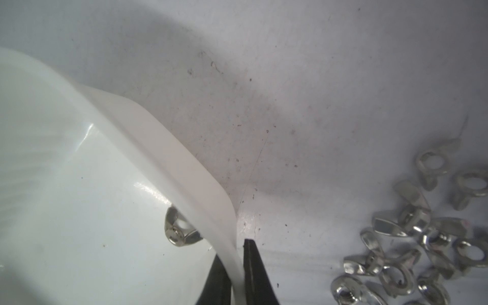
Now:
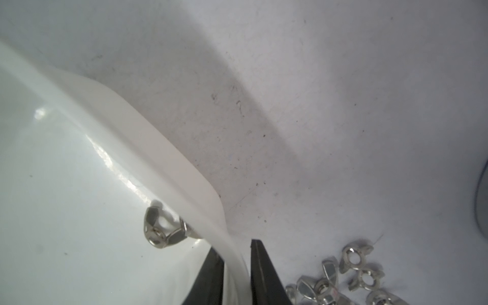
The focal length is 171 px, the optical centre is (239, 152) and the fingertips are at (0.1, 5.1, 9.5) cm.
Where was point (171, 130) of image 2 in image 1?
[171, 120]
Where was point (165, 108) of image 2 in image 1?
[158, 104]
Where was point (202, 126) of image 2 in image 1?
[193, 103]
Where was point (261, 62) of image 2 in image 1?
[214, 15]
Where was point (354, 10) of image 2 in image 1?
out of view
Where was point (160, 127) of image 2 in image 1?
[161, 123]
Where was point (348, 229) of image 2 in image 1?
[415, 134]
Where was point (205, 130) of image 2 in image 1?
[197, 105]
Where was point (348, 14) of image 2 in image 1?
out of view
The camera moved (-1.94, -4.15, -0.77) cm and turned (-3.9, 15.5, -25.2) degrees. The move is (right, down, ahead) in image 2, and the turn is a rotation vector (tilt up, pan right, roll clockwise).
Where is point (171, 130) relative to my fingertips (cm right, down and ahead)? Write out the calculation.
In image 1: (171, 120)
Lens distortion: small
Corrected for the turn = (171, 120) rotated by (3.9, -15.5, 25.2) degrees = (137, 61)
Parallax in y = 61 - 130 = -69 px
Pixels from centre = 61 - 152 = -91 px
Depth = (focal length · move down - pixels from centre · move ahead) / parallax = (171 · (-4.15) - (-91) · (-0.77)) / (-69) = (-709.65 - 70.07) / (-69) = -779.72 / (-69) = 11.3 cm
Right of the camera = (x - centre x) · depth / focal length = (171 - 239) · 11.3 / 171 = -4.5 cm
Down from the camera = (y - centre y) · depth / focal length = (130 - 152) · 11.3 / 171 = -1.5 cm
From the fingertips = (right, down, depth) - fingertips = (-4.5, -1.5, 11.3) - (0.1, 5.1, 9.5) = (-4.6, -6.6, 1.8) cm
Would the fingertips close on that exact spot? no
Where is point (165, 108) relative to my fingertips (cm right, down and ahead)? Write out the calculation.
In image 1: (158, 104)
Lens distortion: small
Corrected for the turn = (158, 104) rotated by (3.9, -15.5, 25.2) degrees = (129, 34)
Parallax in y = 34 - 108 = -74 px
Pixels from centre = 34 - 152 = -118 px
Depth = (focal length · move down - pixels from centre · move ahead) / parallax = (171 · (-4.15) - (-118) · (-0.77)) / (-74) = (-709.65 - 90.86) / (-74) = -800.51 / (-74) = 10.8 cm
Right of the camera ≈ -4.6 cm
Down from the camera ≈ -2.6 cm
From the fingertips = (right, down, depth) - fingertips = (-4.6, -2.6, 10.8) - (0.1, 5.1, 9.5) = (-4.7, -7.7, 1.3) cm
Would the fingertips close on that exact spot? no
